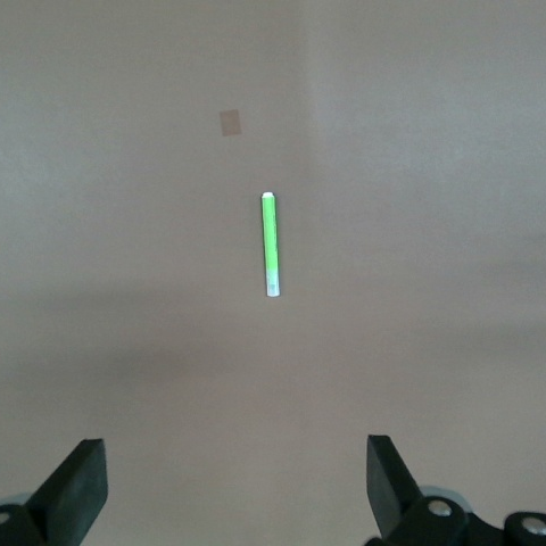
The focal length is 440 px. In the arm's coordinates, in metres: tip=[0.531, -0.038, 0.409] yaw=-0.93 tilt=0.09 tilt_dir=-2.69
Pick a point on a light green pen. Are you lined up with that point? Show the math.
Light green pen: at (269, 199)
Spot straight below the gripper: (263, 270)
Error right in the picture: about 0.008 m
Error up in the picture: about 0.090 m
Picture right, in the arm's axes = (cos(yaw), sin(yaw)) = (cos(-0.93), sin(-0.93)) = (0.598, -0.802)
Picture up, in the arm's axes = (-sin(yaw), cos(yaw)) = (0.802, 0.598)
Move = error right * picture right + error up * picture up = 0.008 * (0.598, -0.802) + 0.090 * (0.802, 0.598) = (0.077, 0.047) m
Goal = tip + move = (0.531, -0.038) + (0.077, 0.047) = (0.608, 0.009) m
Length of the move = sqrt(0.077^2 + 0.047^2) = 0.090 m
Lined up (within 0.02 m)? 0.090 >= 0.02, so no
